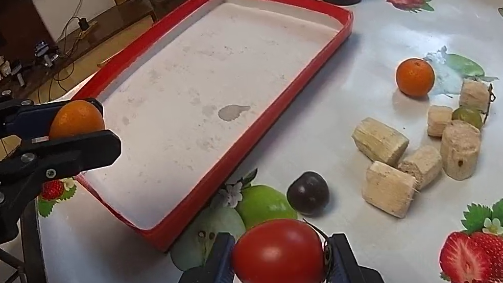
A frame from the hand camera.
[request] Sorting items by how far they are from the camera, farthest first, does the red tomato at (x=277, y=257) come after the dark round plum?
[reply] yes
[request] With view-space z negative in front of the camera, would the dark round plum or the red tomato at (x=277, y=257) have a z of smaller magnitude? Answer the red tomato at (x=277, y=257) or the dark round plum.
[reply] the red tomato
